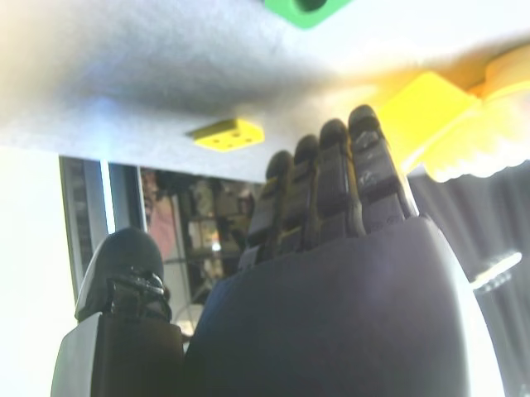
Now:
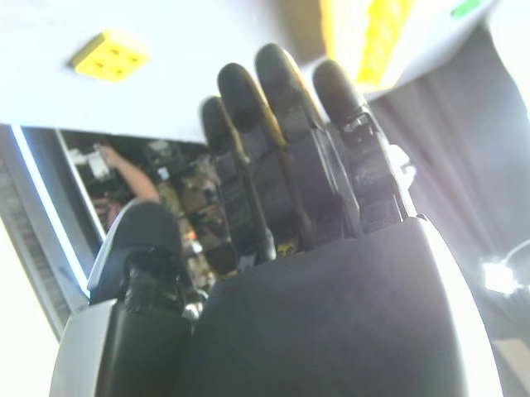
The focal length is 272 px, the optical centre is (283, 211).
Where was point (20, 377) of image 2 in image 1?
[42, 376]
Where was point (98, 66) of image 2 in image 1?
[214, 141]
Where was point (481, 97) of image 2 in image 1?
out of view
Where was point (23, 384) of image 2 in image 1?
[43, 383]
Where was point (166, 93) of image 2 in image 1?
[256, 155]
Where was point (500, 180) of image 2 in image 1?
out of view
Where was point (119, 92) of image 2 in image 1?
[218, 152]
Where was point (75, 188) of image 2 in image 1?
[138, 202]
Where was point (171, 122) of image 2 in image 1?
[247, 170]
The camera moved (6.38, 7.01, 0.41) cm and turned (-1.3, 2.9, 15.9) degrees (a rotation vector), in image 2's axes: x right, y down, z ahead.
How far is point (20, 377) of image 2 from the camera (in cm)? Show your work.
In image 1: (42, 376)
Lens distortion: too large to triangulate
Depth by eye ≈ 29.4 cm
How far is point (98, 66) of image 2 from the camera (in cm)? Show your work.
In image 1: (214, 141)
Lens distortion: small
With the camera's turn undone = (214, 141) rotated by (1.3, -2.9, -15.9) degrees = (181, 157)
Disparity in y = 157 - 66 = 91 px
Pixels from centre = 157 - 211 = -54 px
Depth = (focal length × move down - pixels from centre × move ahead) / disparity = (272 × 7.01 - (-54) × 0.41) / 91 = (1906.72 - (-22.14)) / 91 = 1928.86 / 91 = 21.2 cm
